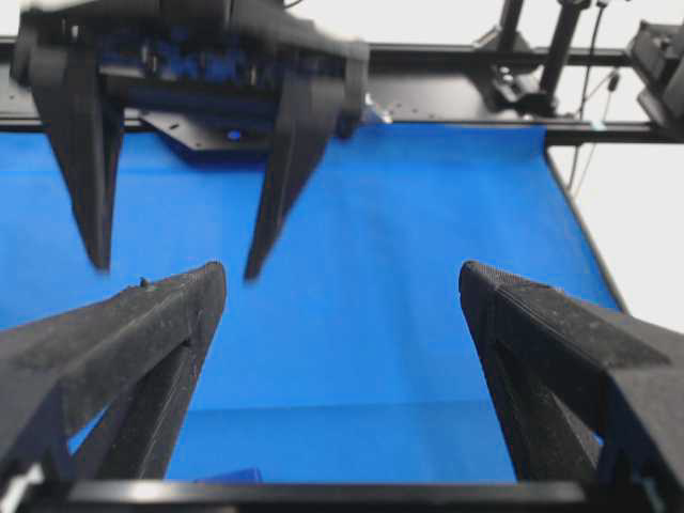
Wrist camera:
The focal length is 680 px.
The spot at (383, 350) and the spot at (20, 363): distance in mm? Return JSON. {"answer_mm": 432}
Compute the norm of the vector from the spot at (284, 316) to the spot at (257, 315). (in mm) Return JSON. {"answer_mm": 22}
I want to know how far the spot at (665, 42) is from the spot at (121, 448). (in mm) Return JSON. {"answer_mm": 865}
Is the distance from the camera to the spot at (121, 448) greater than the distance to the spot at (383, 350)? Return JSON. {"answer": false}
